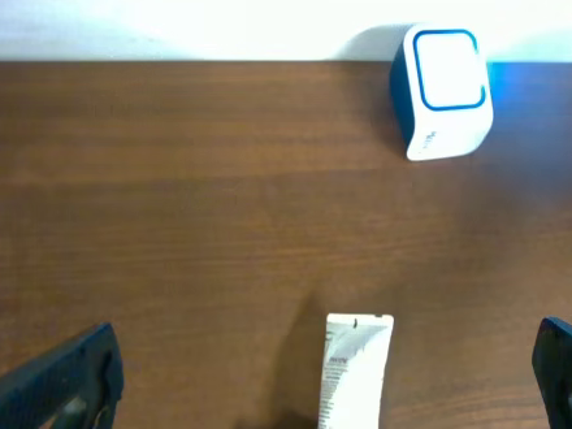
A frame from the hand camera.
(1) If I exchange the positions of the white barcode scanner and the white tube, which way does the white barcode scanner travel in this photo, left or right?
Solution: left
(2) If the robot collected items in top-down order as shown in the photo, which of the white barcode scanner or the white tube would be collected earlier?
Solution: the white barcode scanner
(3) If a robot sorting these two by position mixed up its rule and ordered them right-to-left instead of left-to-right, which comes first, the white tube or the white barcode scanner?
Solution: the white barcode scanner
